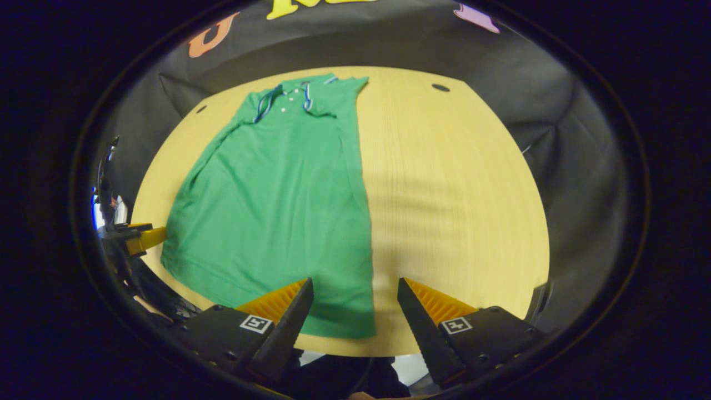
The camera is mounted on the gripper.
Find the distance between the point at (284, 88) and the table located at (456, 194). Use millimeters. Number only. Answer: 497
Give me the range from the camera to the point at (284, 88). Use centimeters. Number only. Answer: 35
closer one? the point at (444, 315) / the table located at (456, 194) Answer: point at (444, 315)
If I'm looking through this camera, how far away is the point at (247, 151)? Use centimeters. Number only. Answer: 25
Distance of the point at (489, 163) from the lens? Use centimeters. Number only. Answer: 24
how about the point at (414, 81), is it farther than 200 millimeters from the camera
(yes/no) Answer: yes
